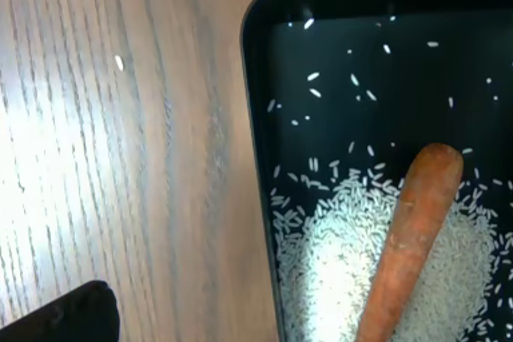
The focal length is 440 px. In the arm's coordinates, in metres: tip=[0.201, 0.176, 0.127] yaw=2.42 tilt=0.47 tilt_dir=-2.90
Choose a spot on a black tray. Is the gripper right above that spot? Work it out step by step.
Black tray: pixel (510, 23)
Spot straight below the gripper: (240, 191)
Gap right in the picture ≈ 0.159 m
Gap up in the picture ≈ 0.097 m
Picture right, in the arm's axes = (cos(yaw), sin(yaw)) = (cos(2.42), sin(2.42)) = (-0.751, 0.661)
Picture up, in the arm's axes = (-sin(yaw), cos(yaw)) = (-0.661, -0.751)
Move = gap right · picture right + gap up · picture up = 0.159 · (-0.751, 0.661) + 0.097 · (-0.661, -0.751) = (-0.184, 0.032) m
Goal = tip + move = (0.201, 0.176) + (-0.184, 0.032) = (0.017, 0.208) m
Distance to move = √((-0.184)² + 0.032²) = 0.187 m
Lined up (within 0.02 m)? 0.187 ≥ 0.02, so no
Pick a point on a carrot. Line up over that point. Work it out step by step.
Carrot: pixel (434, 175)
Spot straight below the gripper: (240, 191)
Gap right in the picture ≈ 0.096 m
Gap up in the picture ≈ 0.011 m
Picture right, in the arm's axes = (cos(yaw), sin(yaw)) = (cos(2.42), sin(2.42)) = (-0.751, 0.661)
Picture up, in the arm's axes = (-sin(yaw), cos(yaw)) = (-0.661, -0.751)
Move = gap right · picture right + gap up · picture up = 0.096 · (-0.751, 0.661) + 0.011 · (-0.661, -0.751) = (-0.079, 0.055) m
Goal = tip + move = (0.201, 0.176) + (-0.079, 0.055) = (0.122, 0.231) m
Distance to move = √((-0.079)² + 0.055²) = 0.096 m
Lined up already (within 0.02 m)? 0.096 ≥ 0.02, so no
